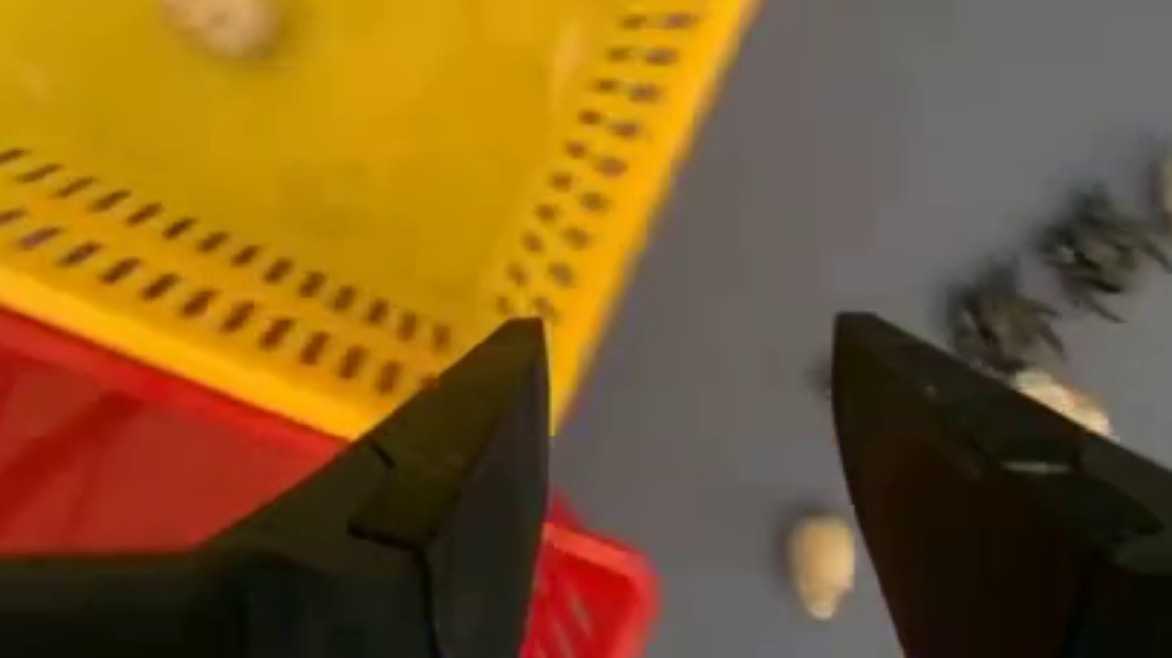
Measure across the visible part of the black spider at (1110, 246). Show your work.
Real size: about 2.5 cm
Endpoints: (1066, 291), (1137, 220)
Apparent size = sqrt((1137 - 1066)^2 + (291 - 220)^2) = 100 px
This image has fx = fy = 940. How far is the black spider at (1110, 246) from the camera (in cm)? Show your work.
Depth = focal length * real size / apparent size = 940 * 2.5 / 100 = 23.5 cm
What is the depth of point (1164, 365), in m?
0.233
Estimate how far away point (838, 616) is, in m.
0.228
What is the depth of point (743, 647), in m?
0.226
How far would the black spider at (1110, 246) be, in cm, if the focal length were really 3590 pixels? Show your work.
Depth = focal length * real size / apparent size = 3590 * 2.5 / 100 = 89.8 cm
